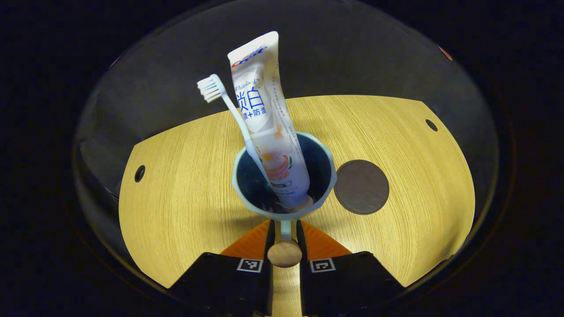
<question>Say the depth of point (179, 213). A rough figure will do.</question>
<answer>~19 cm</answer>
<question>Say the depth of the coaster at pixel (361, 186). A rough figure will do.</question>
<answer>~20 cm</answer>
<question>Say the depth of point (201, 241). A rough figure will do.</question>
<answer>~17 cm</answer>
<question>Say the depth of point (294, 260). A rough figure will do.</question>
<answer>~7 cm</answer>
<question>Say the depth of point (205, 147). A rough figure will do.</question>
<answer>~27 cm</answer>
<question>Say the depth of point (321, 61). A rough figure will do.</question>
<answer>~22 cm</answer>
